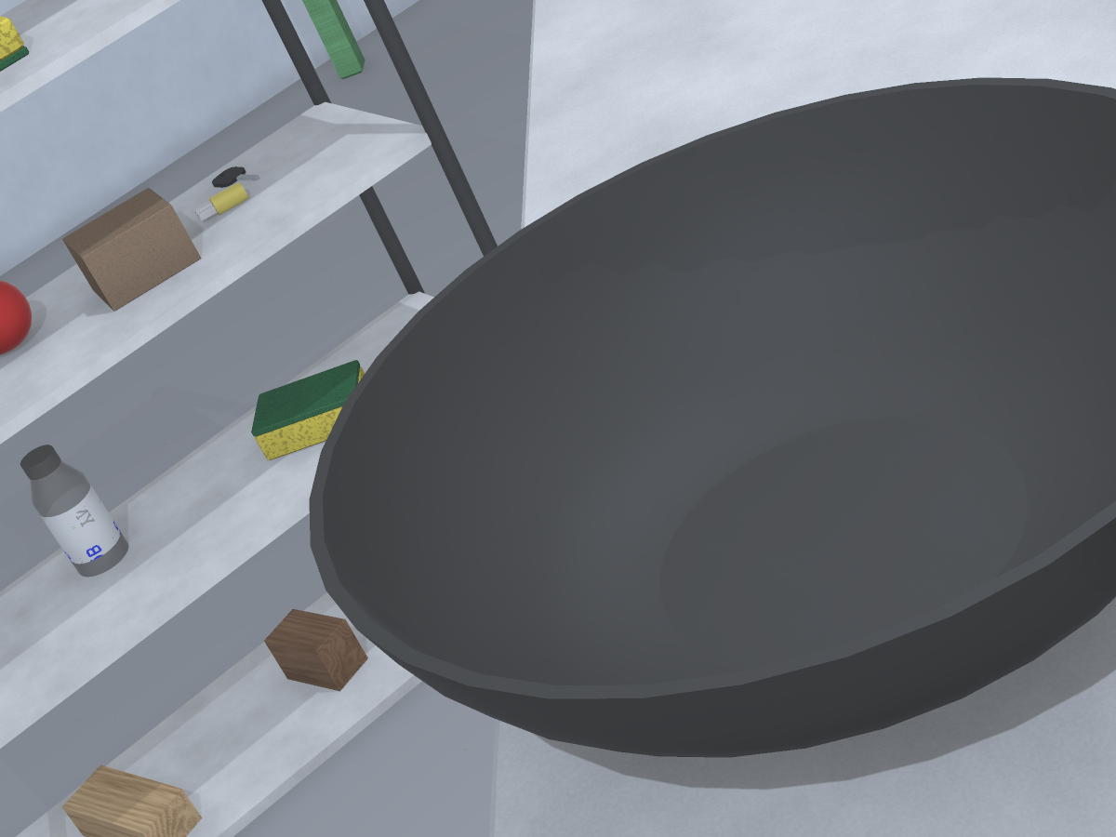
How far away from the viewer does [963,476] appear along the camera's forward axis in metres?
0.401

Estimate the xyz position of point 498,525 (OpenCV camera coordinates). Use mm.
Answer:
(-13, 24, 422)

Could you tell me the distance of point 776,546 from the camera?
1.332ft

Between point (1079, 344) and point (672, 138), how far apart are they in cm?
21.6

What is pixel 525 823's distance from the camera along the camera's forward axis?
0.372m

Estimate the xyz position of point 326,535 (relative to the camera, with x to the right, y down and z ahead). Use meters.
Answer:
(-0.046, 0.023, 0.378)

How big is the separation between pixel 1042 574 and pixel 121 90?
2.793 m

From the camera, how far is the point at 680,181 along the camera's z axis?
1.499 ft

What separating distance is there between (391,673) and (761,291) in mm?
1287

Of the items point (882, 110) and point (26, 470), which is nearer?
point (882, 110)

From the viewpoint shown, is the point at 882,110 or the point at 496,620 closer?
the point at 496,620

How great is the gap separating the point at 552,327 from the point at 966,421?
0.100m

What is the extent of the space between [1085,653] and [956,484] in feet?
0.188

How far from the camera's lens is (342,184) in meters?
1.537

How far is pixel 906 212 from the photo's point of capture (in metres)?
0.444

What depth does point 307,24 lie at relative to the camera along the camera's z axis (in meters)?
3.085

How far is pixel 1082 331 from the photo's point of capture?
407mm

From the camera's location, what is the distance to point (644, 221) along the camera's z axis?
0.459m

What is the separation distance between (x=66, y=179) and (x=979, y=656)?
2.770 meters

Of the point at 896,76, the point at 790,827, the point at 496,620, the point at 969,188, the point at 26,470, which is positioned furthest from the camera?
the point at 26,470

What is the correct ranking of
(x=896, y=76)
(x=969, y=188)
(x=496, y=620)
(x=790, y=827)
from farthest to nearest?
1. (x=896, y=76)
2. (x=969, y=188)
3. (x=496, y=620)
4. (x=790, y=827)

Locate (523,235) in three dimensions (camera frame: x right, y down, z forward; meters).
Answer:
(-0.008, -0.043, 0.451)
